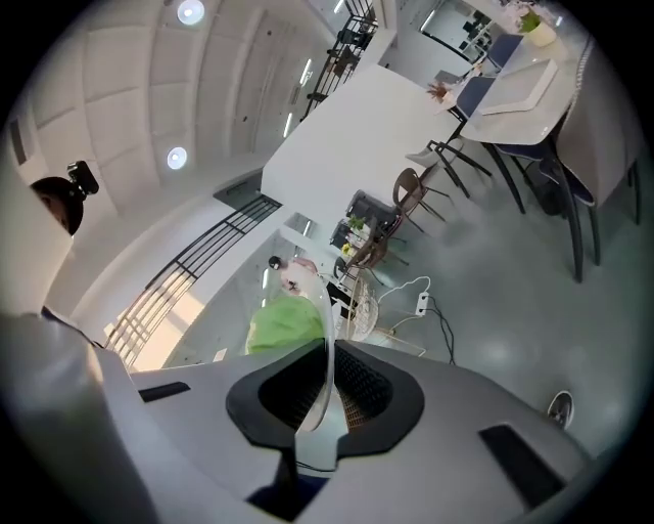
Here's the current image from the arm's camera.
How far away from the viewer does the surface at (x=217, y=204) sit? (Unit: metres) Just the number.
3.706
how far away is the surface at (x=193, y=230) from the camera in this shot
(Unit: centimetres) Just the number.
299.3
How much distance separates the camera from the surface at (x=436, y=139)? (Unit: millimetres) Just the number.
2039
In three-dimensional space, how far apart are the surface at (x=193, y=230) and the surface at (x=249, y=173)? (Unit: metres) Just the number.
3.246
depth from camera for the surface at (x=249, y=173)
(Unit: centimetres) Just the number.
491.8
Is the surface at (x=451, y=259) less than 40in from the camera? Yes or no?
No
